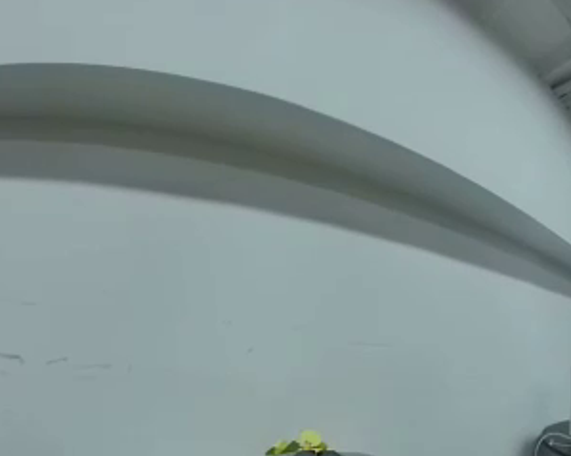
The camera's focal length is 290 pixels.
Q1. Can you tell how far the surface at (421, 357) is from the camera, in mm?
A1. 629 millimeters.

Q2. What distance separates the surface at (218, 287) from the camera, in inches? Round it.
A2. 22 inches.

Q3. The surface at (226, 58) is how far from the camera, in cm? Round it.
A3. 57 centimeters.

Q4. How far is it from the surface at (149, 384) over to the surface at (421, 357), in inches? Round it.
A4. 25 inches.

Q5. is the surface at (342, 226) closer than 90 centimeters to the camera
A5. Yes.

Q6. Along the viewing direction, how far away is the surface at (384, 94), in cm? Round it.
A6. 70 centimeters.

